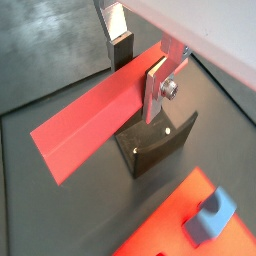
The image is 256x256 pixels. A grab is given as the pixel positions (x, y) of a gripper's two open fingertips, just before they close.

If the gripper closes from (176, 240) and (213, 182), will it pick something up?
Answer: Yes

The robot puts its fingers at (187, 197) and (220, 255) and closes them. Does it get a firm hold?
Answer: Yes

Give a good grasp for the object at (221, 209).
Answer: [[193, 202], [220, 242]]

